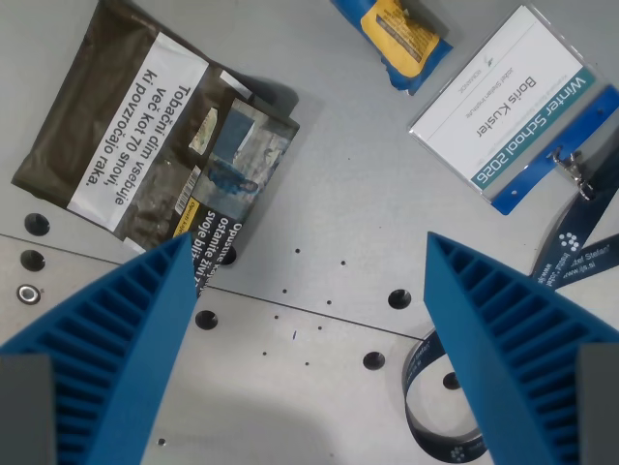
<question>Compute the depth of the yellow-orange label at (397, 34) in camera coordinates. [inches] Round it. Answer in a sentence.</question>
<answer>The camera sees the yellow-orange label at (397, 34) at a depth of 14 inches.</answer>
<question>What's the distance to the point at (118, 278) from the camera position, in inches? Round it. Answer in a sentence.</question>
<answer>Along the camera's viewing axis, the point at (118, 278) is 5 inches out.</answer>
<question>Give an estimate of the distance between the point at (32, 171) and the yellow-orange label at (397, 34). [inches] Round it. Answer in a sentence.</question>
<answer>The real-world distance between the point at (32, 171) and the yellow-orange label at (397, 34) is approximately 10 inches.</answer>
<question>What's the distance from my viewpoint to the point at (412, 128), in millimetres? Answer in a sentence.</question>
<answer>The depth of the point at (412, 128) is 402 millimetres.</answer>
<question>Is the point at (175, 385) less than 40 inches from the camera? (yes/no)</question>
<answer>yes</answer>
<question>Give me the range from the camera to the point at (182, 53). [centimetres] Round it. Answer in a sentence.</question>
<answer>The point at (182, 53) lies at roughly 38 centimetres from the camera.</answer>
